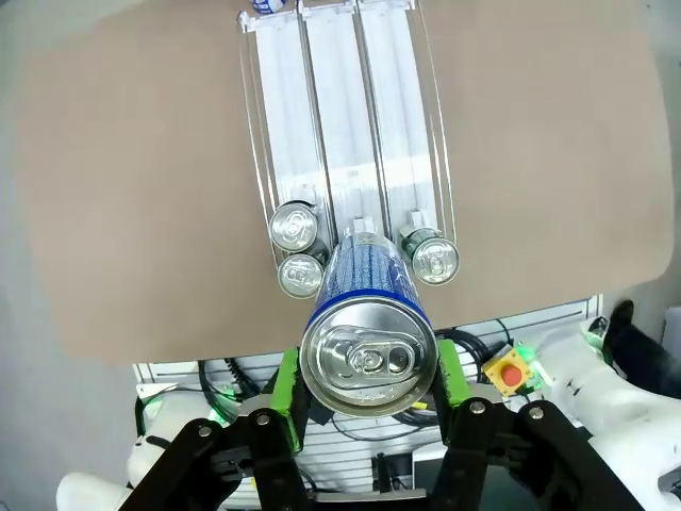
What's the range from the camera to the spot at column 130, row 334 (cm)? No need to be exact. 59 cm
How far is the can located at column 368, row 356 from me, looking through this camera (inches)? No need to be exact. 5 in
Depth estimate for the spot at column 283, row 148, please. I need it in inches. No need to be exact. 20 in
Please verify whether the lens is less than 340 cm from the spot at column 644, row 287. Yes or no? Yes
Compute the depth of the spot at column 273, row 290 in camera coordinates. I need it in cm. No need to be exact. 56 cm
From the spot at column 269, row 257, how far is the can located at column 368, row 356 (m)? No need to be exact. 0.43 m
